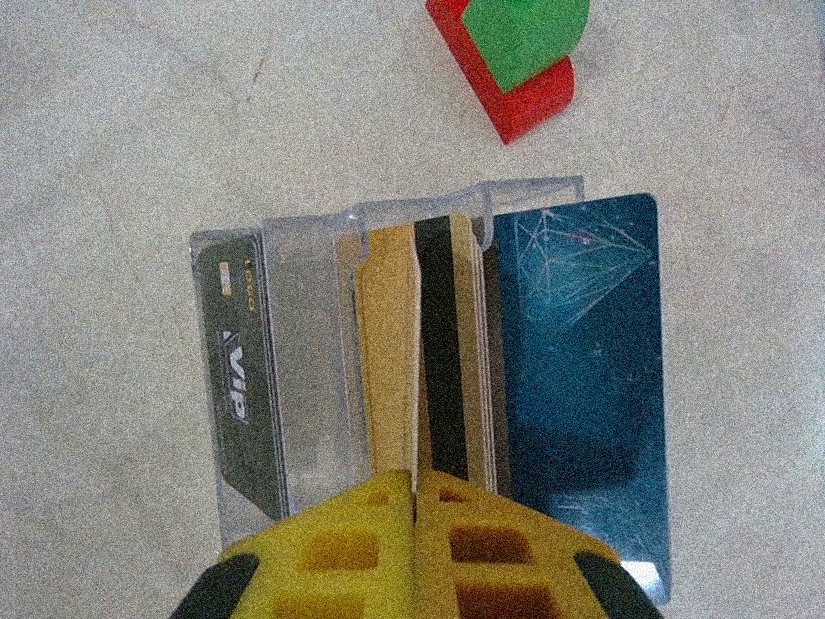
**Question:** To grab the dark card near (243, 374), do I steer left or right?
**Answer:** Left

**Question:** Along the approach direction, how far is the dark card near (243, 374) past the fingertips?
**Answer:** 6.7 cm

